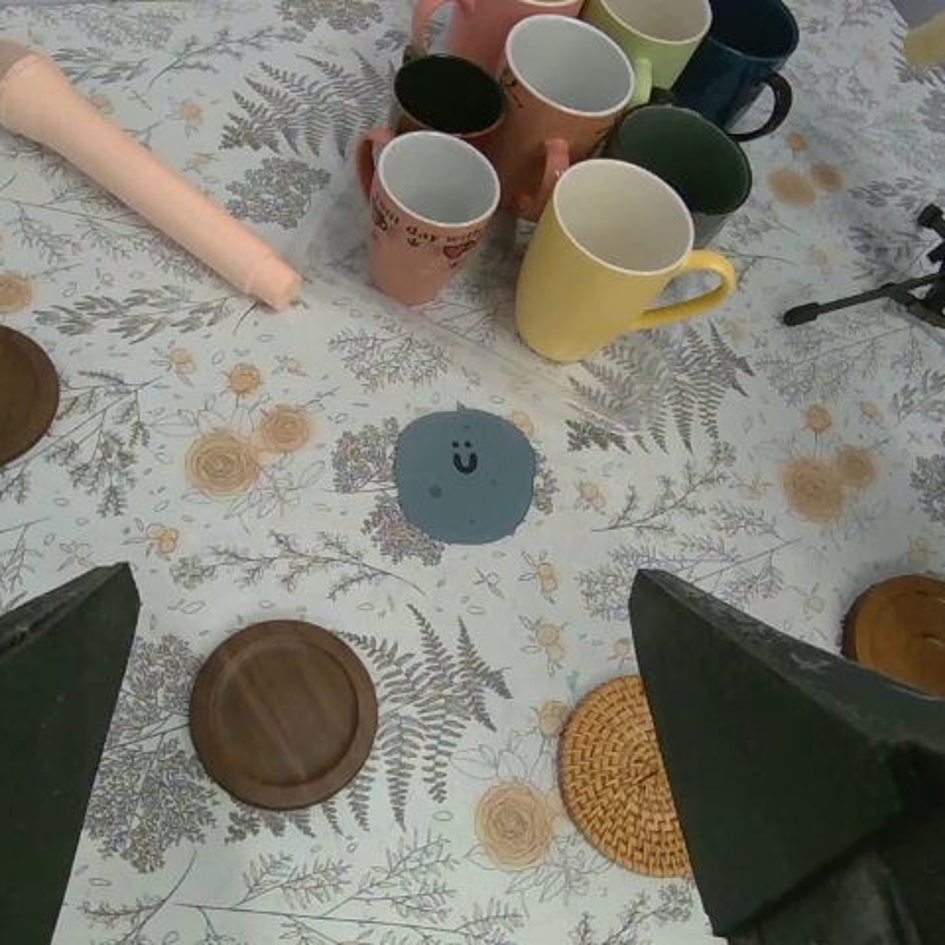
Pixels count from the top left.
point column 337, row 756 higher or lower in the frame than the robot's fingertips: lower
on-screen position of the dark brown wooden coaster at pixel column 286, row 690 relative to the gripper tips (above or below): below
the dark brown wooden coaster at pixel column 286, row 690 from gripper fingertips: 27.9 cm
